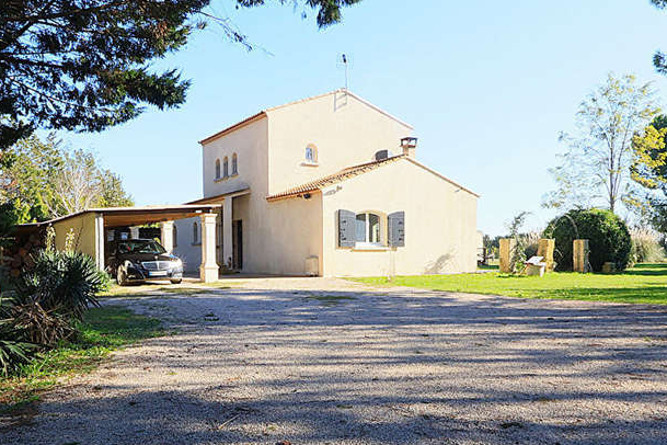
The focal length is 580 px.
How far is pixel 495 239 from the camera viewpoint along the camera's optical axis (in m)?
36.4

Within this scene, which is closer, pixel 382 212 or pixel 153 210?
pixel 153 210

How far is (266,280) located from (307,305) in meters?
8.88

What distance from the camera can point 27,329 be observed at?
5.66 m

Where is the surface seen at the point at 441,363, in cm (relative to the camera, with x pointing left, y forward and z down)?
(-96, 530, 129)

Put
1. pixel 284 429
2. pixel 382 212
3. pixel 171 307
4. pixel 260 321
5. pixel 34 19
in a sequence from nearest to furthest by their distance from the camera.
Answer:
pixel 284 429, pixel 34 19, pixel 260 321, pixel 171 307, pixel 382 212

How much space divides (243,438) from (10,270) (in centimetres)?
1176

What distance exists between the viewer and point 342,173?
2176 centimetres

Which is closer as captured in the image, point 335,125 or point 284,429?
point 284,429

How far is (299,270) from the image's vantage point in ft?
70.0

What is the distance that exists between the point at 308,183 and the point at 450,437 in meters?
20.2

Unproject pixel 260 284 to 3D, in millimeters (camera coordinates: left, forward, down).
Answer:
(2250, 17025, 1882)

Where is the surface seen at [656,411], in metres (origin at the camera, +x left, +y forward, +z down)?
(-2.02, 3.82, 1.21)

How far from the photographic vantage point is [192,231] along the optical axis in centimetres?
2633

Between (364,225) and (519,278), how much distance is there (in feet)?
18.4

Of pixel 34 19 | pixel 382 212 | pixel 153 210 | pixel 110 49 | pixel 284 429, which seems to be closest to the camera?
pixel 284 429

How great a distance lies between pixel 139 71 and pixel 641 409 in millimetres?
6499

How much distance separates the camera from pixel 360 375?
4808 mm

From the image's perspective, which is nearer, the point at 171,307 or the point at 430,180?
the point at 171,307

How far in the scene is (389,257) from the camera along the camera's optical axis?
2208cm

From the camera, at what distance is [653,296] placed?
39.6ft

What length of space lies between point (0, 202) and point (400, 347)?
208 inches

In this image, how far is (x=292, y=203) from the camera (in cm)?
2185
